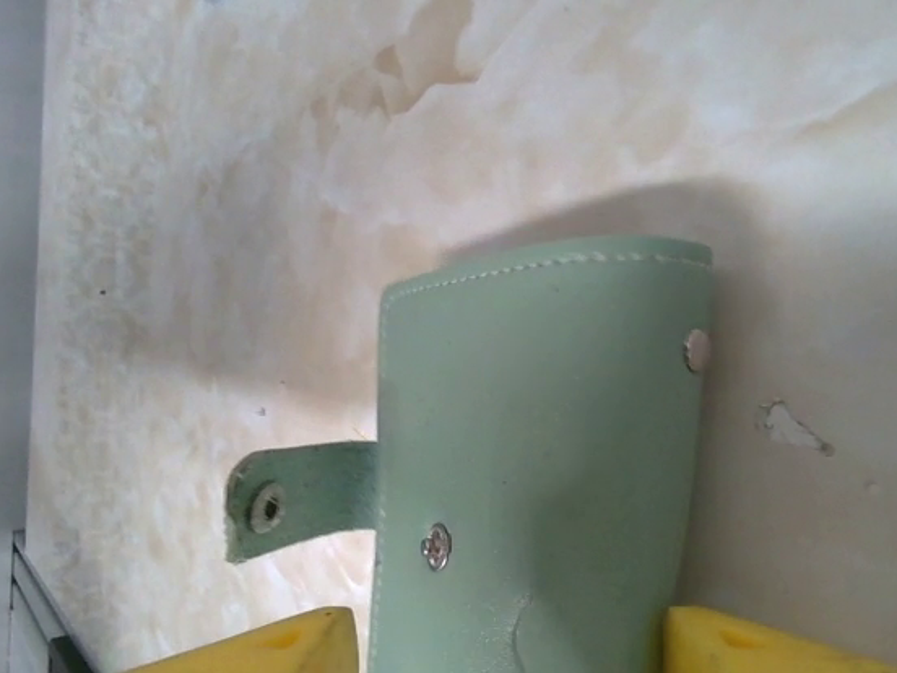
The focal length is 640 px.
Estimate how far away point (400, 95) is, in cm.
16.8
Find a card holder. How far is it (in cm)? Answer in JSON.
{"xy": [540, 490], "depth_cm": 9.9}
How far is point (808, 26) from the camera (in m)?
0.095
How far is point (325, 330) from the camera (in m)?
0.193
